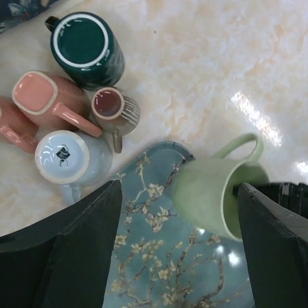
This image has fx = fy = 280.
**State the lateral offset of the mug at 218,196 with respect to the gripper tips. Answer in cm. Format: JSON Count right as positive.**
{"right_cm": 4.1}

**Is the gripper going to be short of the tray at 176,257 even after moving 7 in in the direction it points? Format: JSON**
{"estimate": false}

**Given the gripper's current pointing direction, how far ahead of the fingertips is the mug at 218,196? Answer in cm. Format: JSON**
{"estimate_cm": 6.3}

